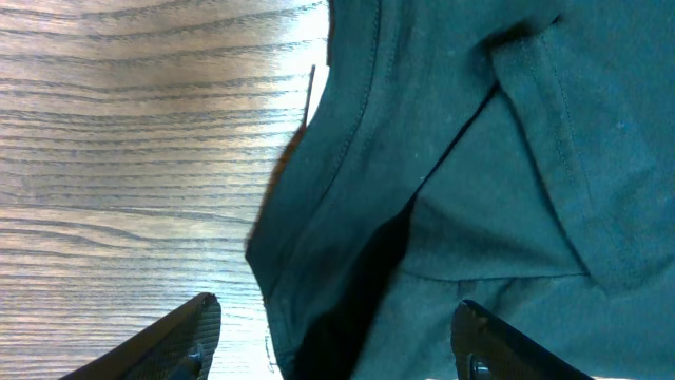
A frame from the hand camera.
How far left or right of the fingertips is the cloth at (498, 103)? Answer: Estimate: 7.3 cm to the right.
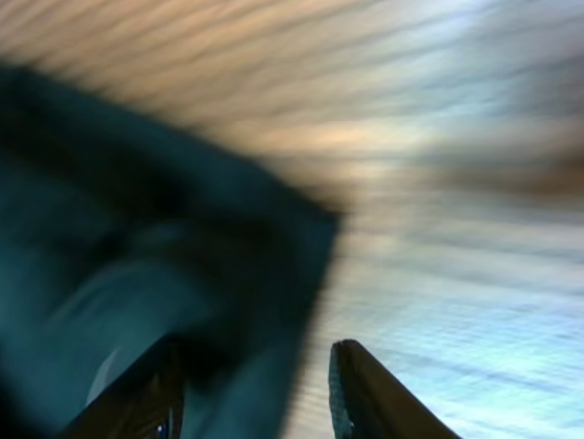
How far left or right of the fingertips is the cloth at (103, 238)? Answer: Estimate: 5.8 cm to the left.
